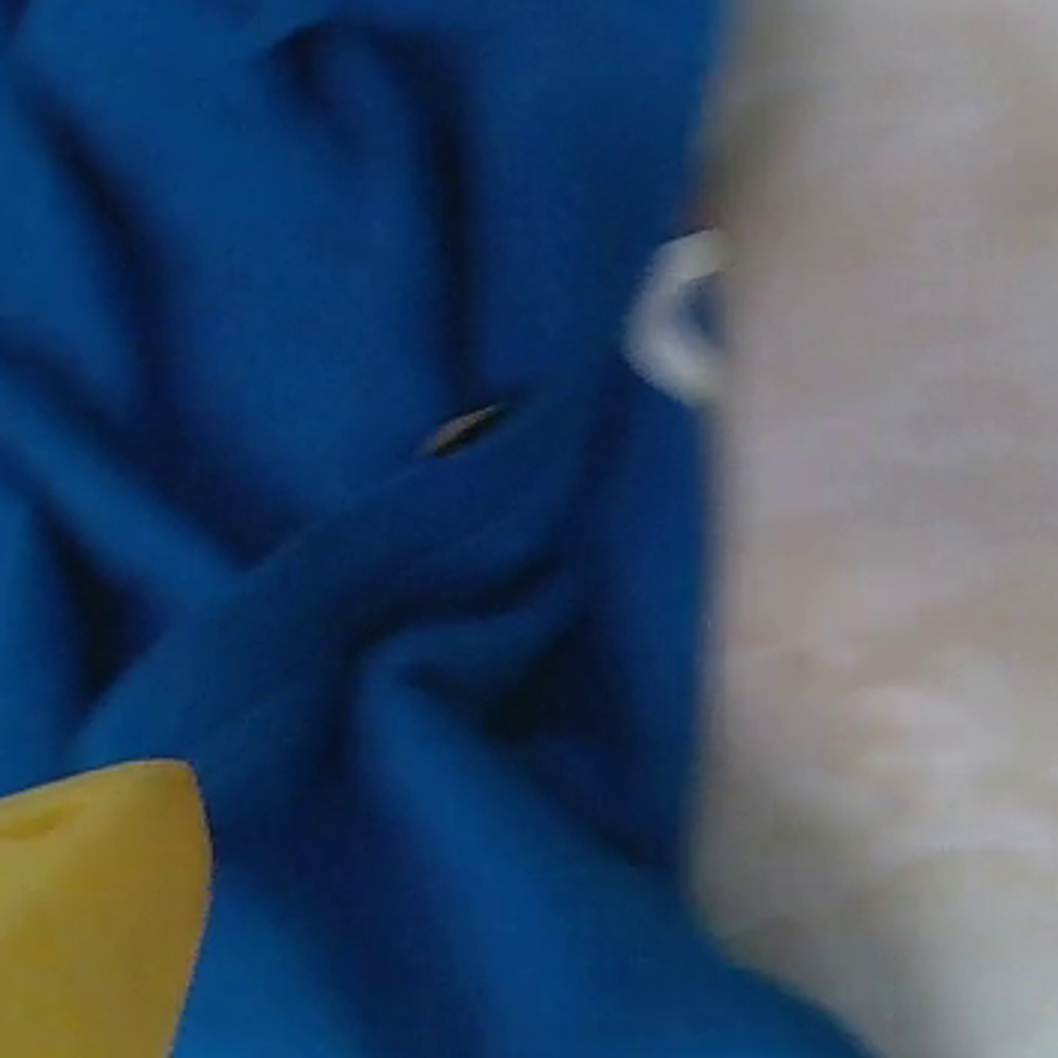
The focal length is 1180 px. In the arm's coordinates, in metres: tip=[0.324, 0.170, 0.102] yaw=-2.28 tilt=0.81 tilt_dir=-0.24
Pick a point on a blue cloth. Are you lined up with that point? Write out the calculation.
Blue cloth: pixel (193, 34)
Where the gripper would land if lowered straight down: (898, 754)
Offset right in the image ~ -0.130 m
Offset up in the image ~ 0.139 m
Image right, in the arm's axes = (cos(yaw), sin(yaw)) = (cos(-2.28), sin(-2.28)) = (-0.651, -0.759)
Image up, in the arm's axes = (-sin(yaw), cos(yaw)) = (0.759, -0.651)
Move = offset right * image right + offset up * image up = -0.130 * (-0.651, -0.759) + 0.139 * (0.759, -0.651) = (0.190, 0.008) m
Target = tip + move = (0.324, 0.170) + (0.190, 0.008) = (0.514, 0.178) m
Distance to move = sqrt(0.190**2 + 0.008**2) = 0.190 m
Lined up (within 0.02 m)? 0.190 >= 0.02, so no
